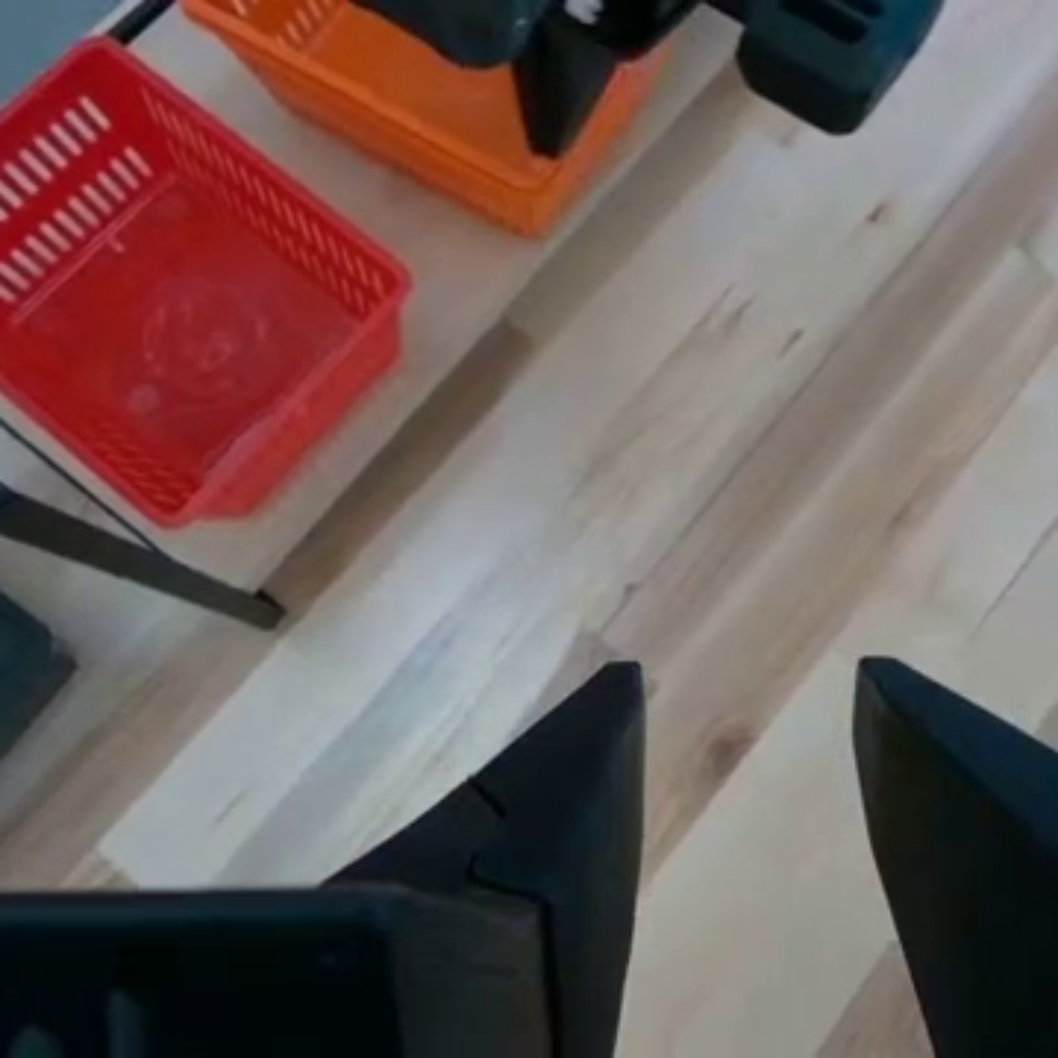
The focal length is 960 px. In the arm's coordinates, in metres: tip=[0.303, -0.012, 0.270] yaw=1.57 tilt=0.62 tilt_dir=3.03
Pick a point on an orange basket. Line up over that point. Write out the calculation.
Orange basket: at (354, 48)
Going straight down, the gripper lands at: (637, 771)
Offset right in the image ≈ -0.122 m
Offset up in the image ≈ 0.293 m
Image right, in the arm's axes = (cos(yaw), sin(yaw)) = (cos(1.57), sin(1.57)) = (0.001, 1.000)
Image up, in the arm's axes = (-sin(yaw), cos(yaw)) = (-1.000, 0.001)
Move = offset right × image right + offset up × image up = -0.122 × (0.001, 1.000) + 0.293 × (-1.000, 0.001) = (-0.293, -0.122) m
New position = tip + move = (0.303, -0.012) + (-0.293, -0.122) = (0.010, -0.134) m
Distance to move = √((-0.293)² + (-0.122)²) = 0.317 m
Lined up before the move (within 0.02 m)? 0.317 ≥ 0.02, so no
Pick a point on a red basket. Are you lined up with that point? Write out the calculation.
Red basket: at (107, 251)
Going straight down, the gripper lands at: (637, 771)
Offset right in the image ≈ -0.212 m
Offset up in the image ≈ 0.198 m
Image right, in the arm's axes = (cos(yaw), sin(yaw)) = (cos(1.57), sin(1.57)) = (0.001, 1.000)
Image up, in the arm's axes = (-sin(yaw), cos(yaw)) = (-1.000, 0.001)
Move = offset right × image right + offset up × image up = -0.212 × (0.001, 1.000) + 0.198 × (-1.000, 0.001) = (-0.198, -0.212) m
New position = tip + move = (0.303, -0.012) + (-0.198, -0.212) = (0.105, -0.224) m
Distance to move = √((-0.198)² + (-0.212)²) = 0.290 m
Lined up (within 0.02 m)? 0.290 ≥ 0.02, so no
